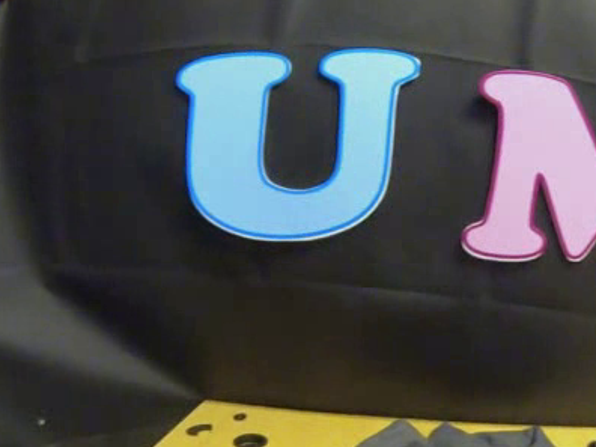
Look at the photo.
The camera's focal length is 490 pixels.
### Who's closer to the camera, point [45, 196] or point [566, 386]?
That would be point [566, 386].

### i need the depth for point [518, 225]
I'd estimate 61.0 cm.

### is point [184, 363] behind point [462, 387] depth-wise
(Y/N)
Y

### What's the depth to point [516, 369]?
It's roughly 64.2 cm from the lens.

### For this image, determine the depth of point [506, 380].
It's roughly 64.9 cm from the lens.

